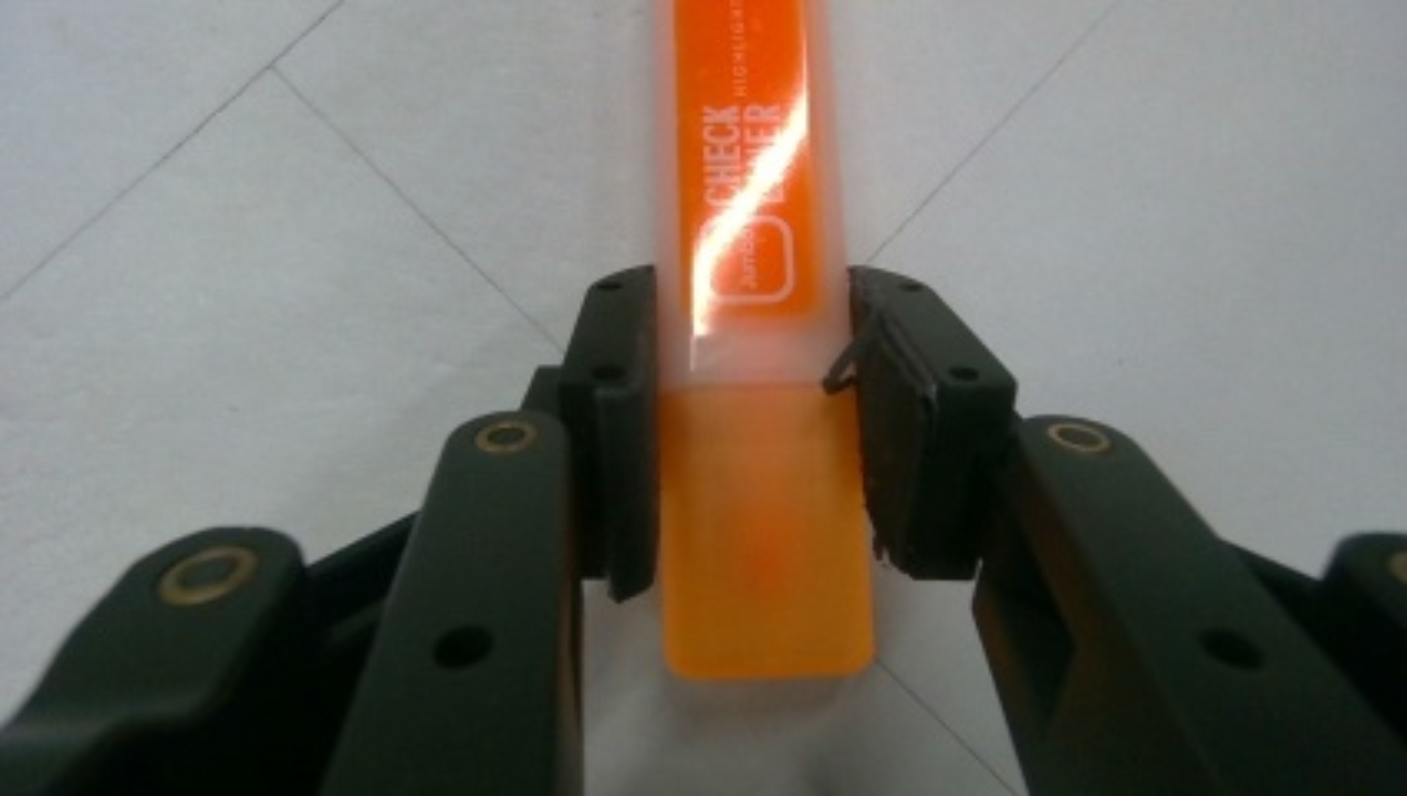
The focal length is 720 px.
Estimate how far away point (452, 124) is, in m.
0.11
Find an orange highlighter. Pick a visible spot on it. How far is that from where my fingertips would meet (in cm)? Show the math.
Where the fingertips would meet: at (735, 367), depth ~ 10.8 cm
Orange highlighter: at (764, 548), depth ~ 8.3 cm
Forward = object depth - fingertip depth = 8.3 - 10.8 = -2.5 cm
Right of the fingertips ~ 0.2 cm
Down from the fingertips ~ 2.2 cm
Distance = sqrt(forward**2 + right**2 + down**2) = sqrt((-2.5)**2 + 0.2**2 + 2.2**2) = 3.3 cm
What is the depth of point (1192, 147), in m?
0.11
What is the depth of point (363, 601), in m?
0.07
